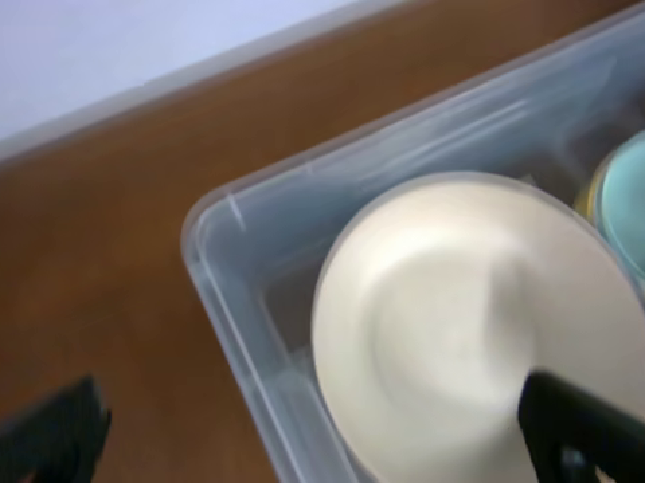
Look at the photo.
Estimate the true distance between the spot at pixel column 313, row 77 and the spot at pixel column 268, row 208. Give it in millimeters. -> 203 mm
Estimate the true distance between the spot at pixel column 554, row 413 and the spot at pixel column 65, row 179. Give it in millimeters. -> 397 mm
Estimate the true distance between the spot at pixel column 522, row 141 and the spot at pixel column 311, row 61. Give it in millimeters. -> 197 mm
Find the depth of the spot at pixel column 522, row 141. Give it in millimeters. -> 345 mm
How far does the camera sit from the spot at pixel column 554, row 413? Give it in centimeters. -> 8.3 cm
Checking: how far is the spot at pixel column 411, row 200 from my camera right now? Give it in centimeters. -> 28.6 cm
